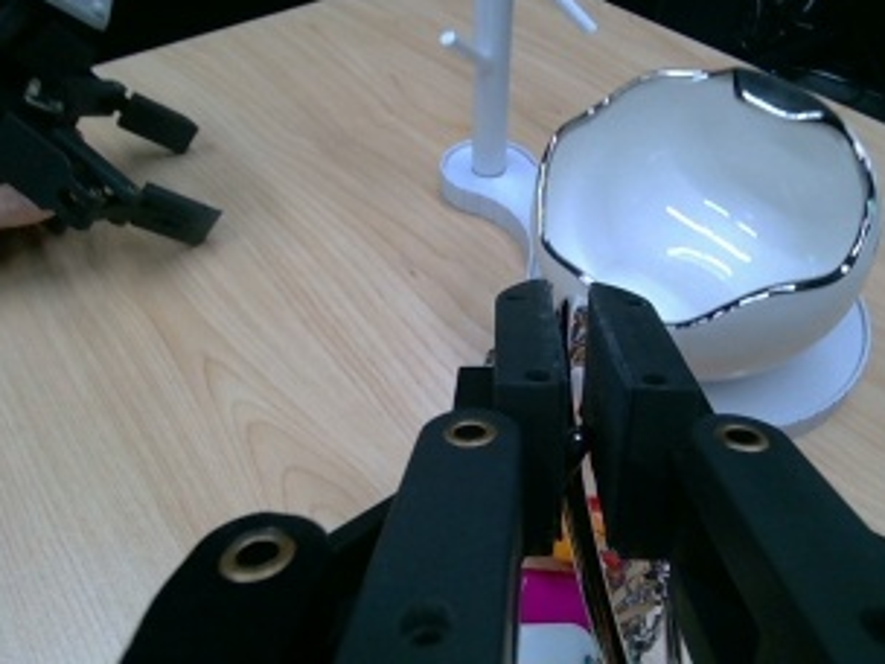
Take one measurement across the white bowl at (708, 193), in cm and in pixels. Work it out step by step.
Real span: about 13.5 cm
Edge pixels: (562, 126), (858, 295)
Span in pixels = sqrt((858 - 562)^2 + (295 - 126)^2) = 341 px
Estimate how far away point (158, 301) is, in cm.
31.6
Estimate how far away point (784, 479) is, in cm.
6.4
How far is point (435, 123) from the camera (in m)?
0.433
